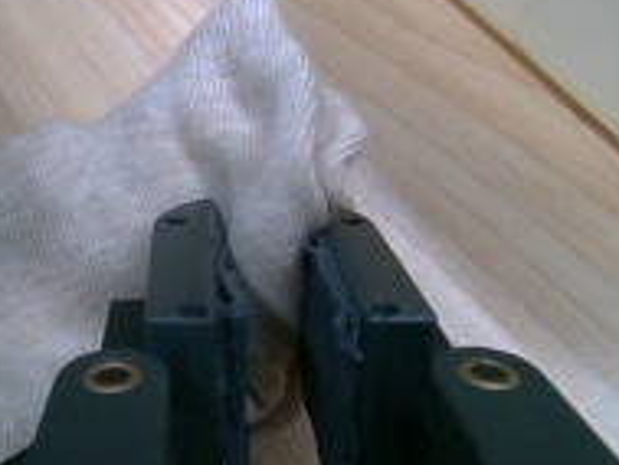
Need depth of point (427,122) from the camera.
about 14.4cm
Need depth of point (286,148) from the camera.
about 8.7cm
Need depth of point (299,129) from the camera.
about 8.7cm
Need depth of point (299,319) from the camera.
about 8.7cm
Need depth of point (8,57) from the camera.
about 14.7cm
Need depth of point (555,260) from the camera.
about 13.1cm
